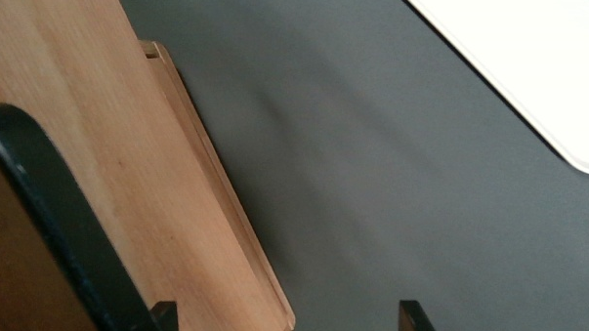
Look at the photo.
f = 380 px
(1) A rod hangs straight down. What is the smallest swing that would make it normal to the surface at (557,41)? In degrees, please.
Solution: 1 deg
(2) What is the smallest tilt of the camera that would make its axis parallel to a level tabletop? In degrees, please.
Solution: 63 deg
